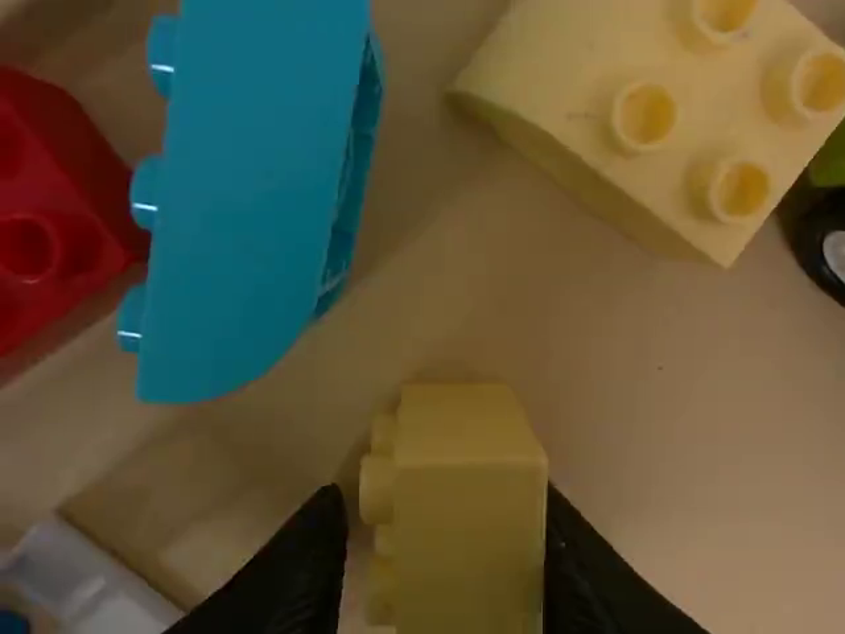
Prompt: Using only one horizontal arrow key, which one, right or left, walks a crosshair from the pale yellow block at column 647, row 119 onto the blue block at column 252, row 198?
Response: left

Prompt: Hooking the blue block at column 252, row 198 and towing it rightward across the picture would take it which way, away from the centre or toward the centre?
Response: toward the centre

Prompt: To push the pale yellow block at column 647, row 119 closer to the red block at column 60, row 218, which way in the camera image should the gripper shove it, left or right?
Response: left

Prompt: A vertical line starts at the photo's centre and slides sideways. To reach a side edge without ever crossing the red block at column 60, row 218, which way should it slide, left or right?
Response: right

Prompt: If objects were handed over in order from the top of the image to the bottom, which of the pale yellow block at column 647, row 119 or the red block at column 60, row 218 would be handed over last?
Response: the red block

